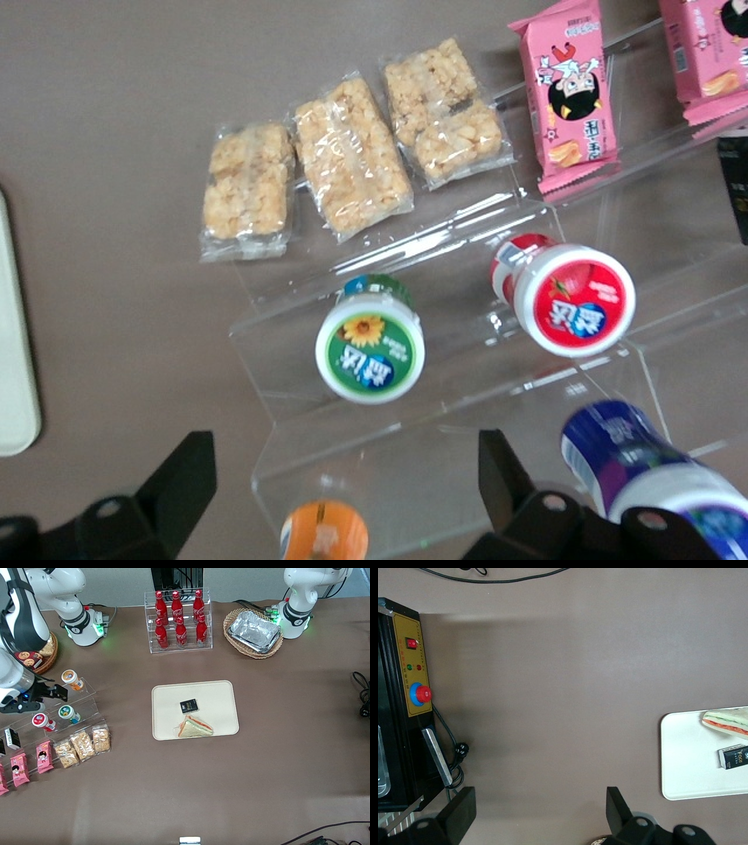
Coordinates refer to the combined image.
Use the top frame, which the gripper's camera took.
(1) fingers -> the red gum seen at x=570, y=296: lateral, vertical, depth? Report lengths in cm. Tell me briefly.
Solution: It's 10.2 centimeters to the right, 3.7 centimeters up and 6.9 centimeters forward.
